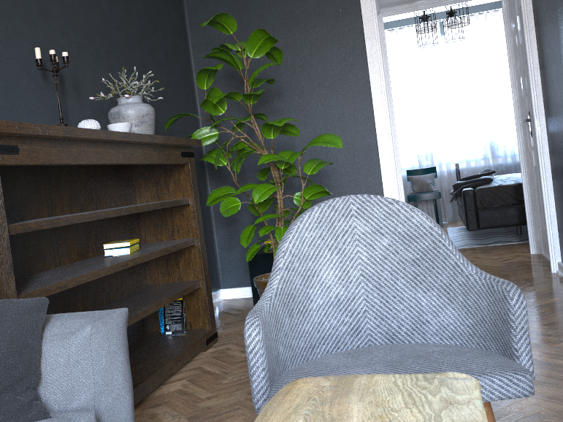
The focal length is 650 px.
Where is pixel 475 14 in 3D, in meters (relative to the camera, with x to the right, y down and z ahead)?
(2.63, -2.67, 8.88)

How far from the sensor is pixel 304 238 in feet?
5.65

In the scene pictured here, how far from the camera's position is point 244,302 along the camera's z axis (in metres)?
4.87

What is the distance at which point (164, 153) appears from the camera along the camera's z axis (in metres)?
3.28

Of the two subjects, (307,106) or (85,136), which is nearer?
(85,136)

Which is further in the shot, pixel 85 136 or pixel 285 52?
pixel 285 52

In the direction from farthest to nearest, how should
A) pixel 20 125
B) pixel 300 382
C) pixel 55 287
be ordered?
1. pixel 55 287
2. pixel 20 125
3. pixel 300 382

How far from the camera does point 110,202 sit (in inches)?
136

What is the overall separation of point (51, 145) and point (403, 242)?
131 cm

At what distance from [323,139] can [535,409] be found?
1863 mm

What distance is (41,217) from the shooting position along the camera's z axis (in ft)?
9.25

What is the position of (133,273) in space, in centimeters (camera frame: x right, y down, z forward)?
(-83, 35, 362)

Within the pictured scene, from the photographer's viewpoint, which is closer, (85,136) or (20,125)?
(20,125)

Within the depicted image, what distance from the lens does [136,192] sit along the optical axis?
375 cm

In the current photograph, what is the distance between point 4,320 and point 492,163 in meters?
8.28

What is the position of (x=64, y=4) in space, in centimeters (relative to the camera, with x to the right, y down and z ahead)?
(-112, -107, 329)

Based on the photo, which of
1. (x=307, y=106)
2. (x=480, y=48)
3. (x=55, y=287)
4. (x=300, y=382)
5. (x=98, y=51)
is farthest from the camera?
(x=480, y=48)

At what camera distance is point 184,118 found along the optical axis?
479 centimetres

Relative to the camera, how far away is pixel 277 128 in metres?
3.86

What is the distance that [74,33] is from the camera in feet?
11.0

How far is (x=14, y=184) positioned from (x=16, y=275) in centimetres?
38

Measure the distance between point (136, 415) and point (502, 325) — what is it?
65.2 inches

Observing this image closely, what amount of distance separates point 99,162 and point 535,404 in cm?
186
